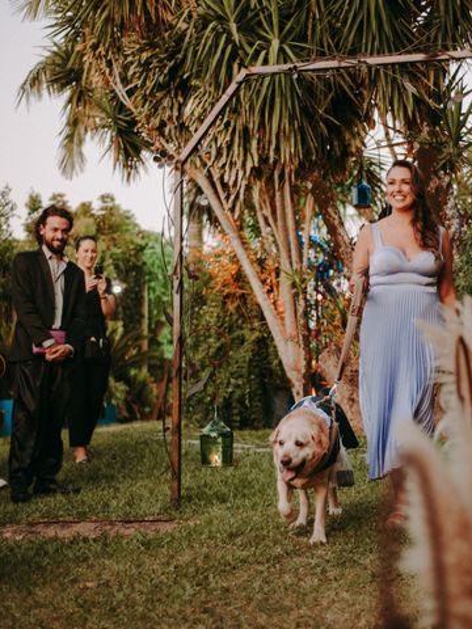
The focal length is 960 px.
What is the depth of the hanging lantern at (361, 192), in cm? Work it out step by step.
Opposite edges: (361, 180), (361, 208)
Physical size ≈ 35.8 cm
Size in the image = 208 - 180 = 28 px
Depth = focal length × physical size / size in the image = 960 × 35.8 / 28 = 1227.4 cm
